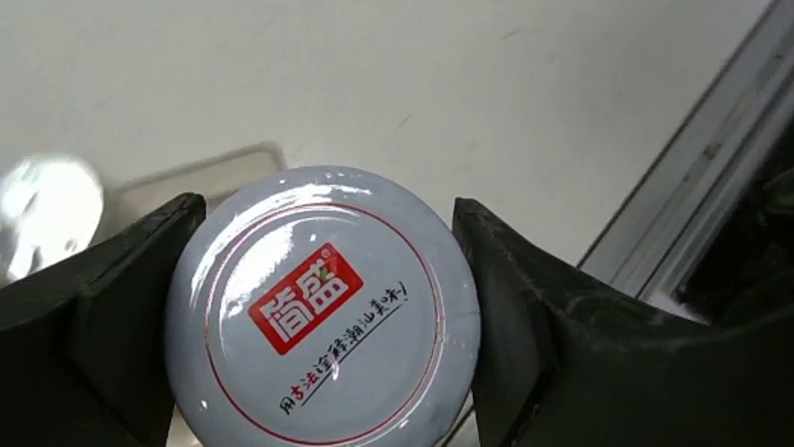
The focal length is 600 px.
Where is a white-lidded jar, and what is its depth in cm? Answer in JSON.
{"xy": [318, 291], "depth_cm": 10.5}
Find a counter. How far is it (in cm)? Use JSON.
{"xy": [256, 2], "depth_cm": 48.0}
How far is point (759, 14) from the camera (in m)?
0.48
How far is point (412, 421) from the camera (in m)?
0.10
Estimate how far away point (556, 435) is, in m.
0.07
